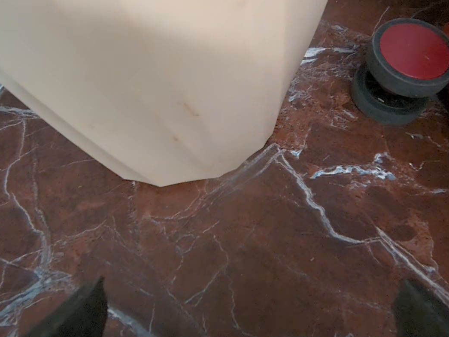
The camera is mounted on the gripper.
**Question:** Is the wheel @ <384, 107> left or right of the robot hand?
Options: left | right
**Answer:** right

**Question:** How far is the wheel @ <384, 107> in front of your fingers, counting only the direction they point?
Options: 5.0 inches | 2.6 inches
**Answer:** 5.0 inches

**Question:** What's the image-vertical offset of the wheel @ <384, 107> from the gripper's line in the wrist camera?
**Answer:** Up 0.4 inches.

